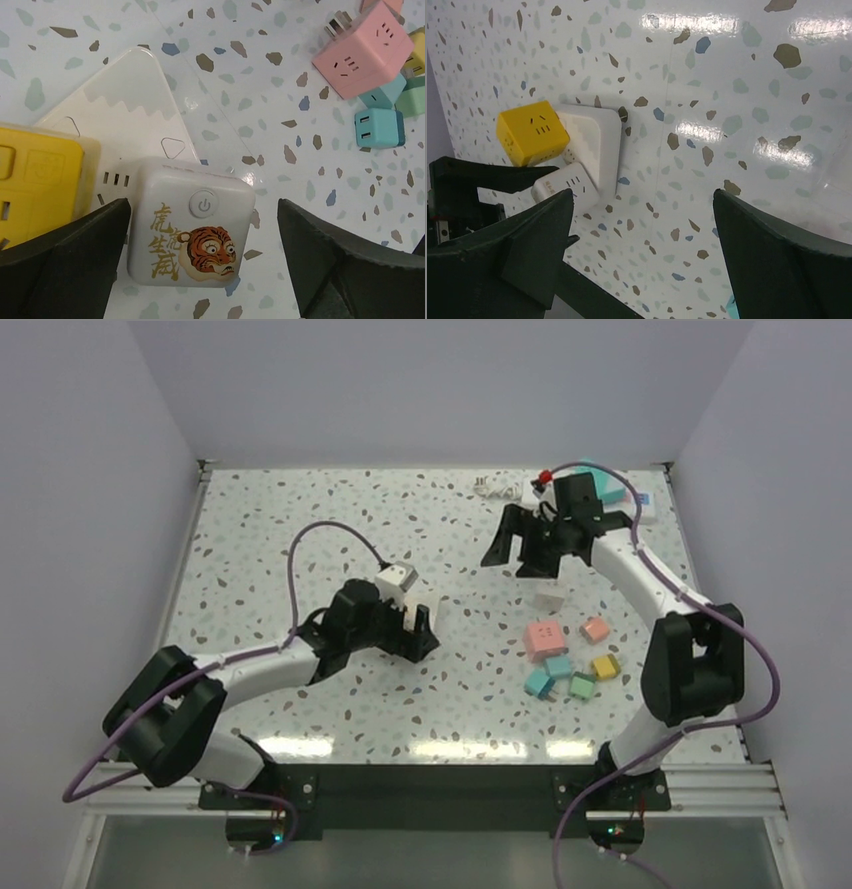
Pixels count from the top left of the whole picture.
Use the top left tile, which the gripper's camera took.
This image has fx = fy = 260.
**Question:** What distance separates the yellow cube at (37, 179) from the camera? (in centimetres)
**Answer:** 10

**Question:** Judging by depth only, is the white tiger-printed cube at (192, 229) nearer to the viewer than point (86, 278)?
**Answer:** No.

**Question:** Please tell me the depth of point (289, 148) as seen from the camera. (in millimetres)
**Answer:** 258

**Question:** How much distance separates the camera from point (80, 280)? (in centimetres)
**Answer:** 9

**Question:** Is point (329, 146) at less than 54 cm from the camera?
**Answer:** Yes.

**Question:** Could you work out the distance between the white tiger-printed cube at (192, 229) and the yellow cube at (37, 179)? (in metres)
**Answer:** 0.07

